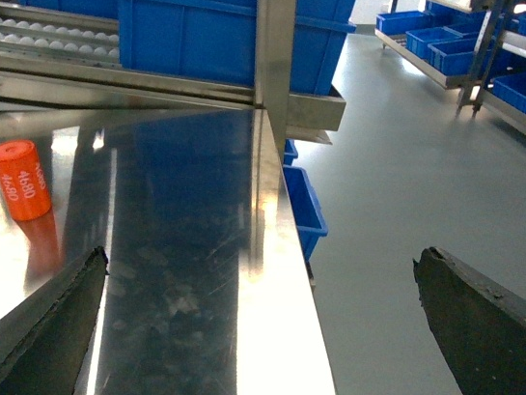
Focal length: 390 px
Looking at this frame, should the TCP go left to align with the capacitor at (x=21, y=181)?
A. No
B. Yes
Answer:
B.
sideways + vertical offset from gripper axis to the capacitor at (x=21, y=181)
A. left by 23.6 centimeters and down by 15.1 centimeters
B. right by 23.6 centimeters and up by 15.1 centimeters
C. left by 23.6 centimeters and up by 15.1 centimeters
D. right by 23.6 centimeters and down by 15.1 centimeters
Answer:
A.
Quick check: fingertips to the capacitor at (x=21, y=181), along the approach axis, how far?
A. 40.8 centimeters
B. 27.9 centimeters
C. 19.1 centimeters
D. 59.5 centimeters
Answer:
B.
